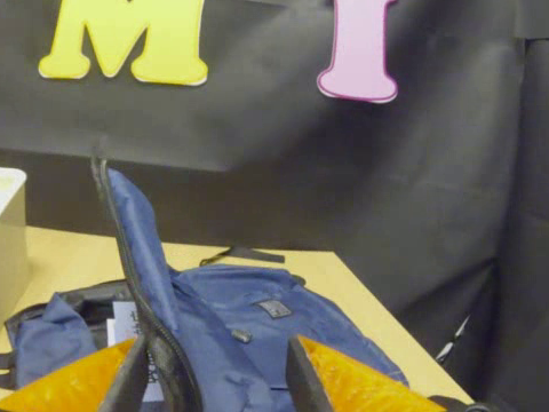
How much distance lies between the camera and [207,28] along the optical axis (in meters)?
0.645

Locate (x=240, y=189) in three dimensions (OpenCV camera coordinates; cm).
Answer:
(-6.5, -3.8, 74.2)

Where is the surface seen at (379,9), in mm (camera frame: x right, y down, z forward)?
(225, -438, 639)

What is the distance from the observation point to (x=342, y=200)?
0.781 meters

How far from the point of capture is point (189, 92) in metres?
0.675

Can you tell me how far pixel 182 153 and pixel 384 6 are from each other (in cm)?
53.6

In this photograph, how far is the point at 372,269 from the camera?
2.732 feet

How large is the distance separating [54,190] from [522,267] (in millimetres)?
1022

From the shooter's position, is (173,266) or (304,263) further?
(304,263)

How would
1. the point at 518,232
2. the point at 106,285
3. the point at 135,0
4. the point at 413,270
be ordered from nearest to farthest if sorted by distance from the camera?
the point at 106,285, the point at 135,0, the point at 518,232, the point at 413,270

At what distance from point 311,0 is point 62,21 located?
512mm

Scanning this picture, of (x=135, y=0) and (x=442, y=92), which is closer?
(x=135, y=0)

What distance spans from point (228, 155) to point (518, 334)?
0.763 meters

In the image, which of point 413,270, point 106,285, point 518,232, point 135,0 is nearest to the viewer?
point 106,285

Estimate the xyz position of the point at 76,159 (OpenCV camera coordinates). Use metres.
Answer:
(-0.392, -0.108, 0.672)

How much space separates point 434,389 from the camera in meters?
0.408

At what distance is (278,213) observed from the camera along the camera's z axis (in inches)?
30.52

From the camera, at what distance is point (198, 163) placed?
710 millimetres

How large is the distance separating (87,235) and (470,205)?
2.784ft

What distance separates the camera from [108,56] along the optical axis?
0.636 m

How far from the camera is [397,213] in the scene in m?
0.795

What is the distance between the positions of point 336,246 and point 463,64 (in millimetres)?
542

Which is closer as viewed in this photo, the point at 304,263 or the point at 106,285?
the point at 106,285
